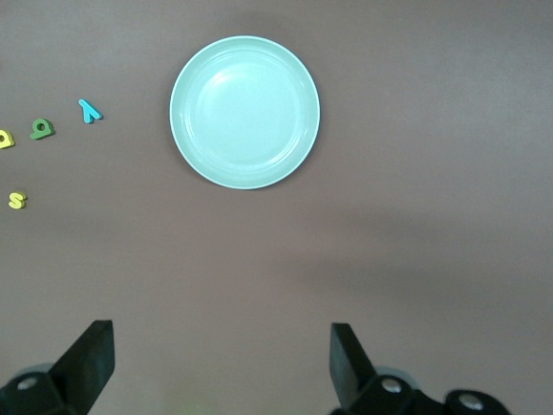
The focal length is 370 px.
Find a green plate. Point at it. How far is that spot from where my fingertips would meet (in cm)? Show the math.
Where the fingertips would meet: at (225, 331), depth ≈ 16.4 cm
Green plate: at (245, 111), depth ≈ 50.7 cm
Ahead = object depth - fingertip depth = 50.7 - 16.4 = 34.3 cm
Right of the fingertips ≈ 0.5 cm
Down from the fingertips ≈ -17.6 cm
Straight-line distance = √(ahead² + right² + down²) = √(34.3² + 0.5² + (-17.6)²) = 38.6 cm
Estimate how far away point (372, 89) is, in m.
0.502
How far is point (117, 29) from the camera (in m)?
0.493
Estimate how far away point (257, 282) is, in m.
0.571
